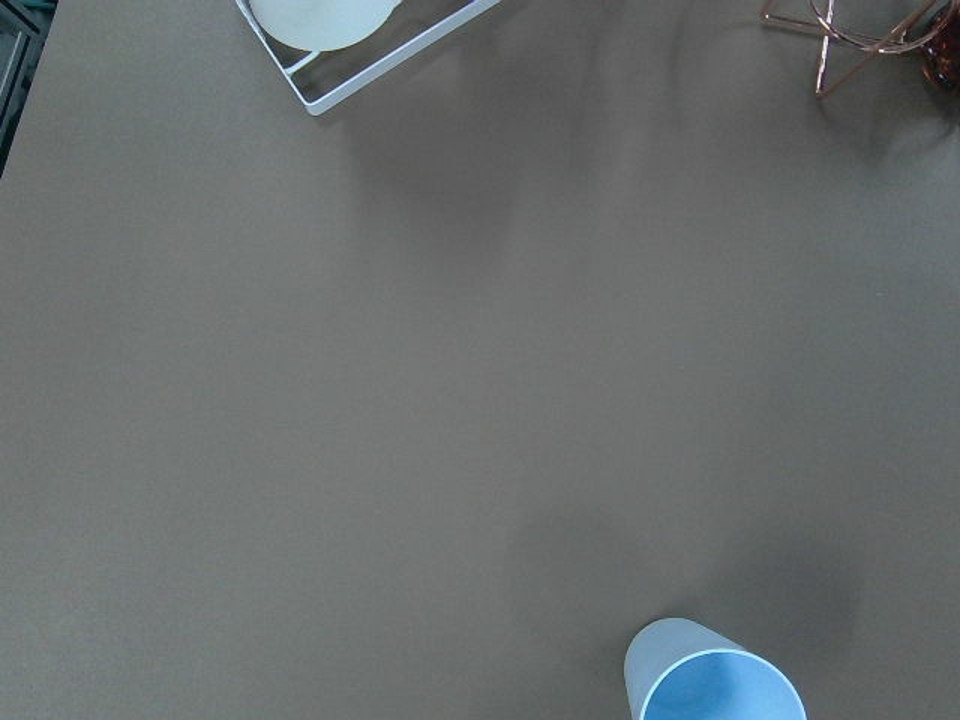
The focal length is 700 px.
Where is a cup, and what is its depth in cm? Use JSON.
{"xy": [671, 645], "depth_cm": 34.6}
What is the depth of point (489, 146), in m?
0.412
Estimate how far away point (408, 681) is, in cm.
39.0
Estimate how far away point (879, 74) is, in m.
0.417
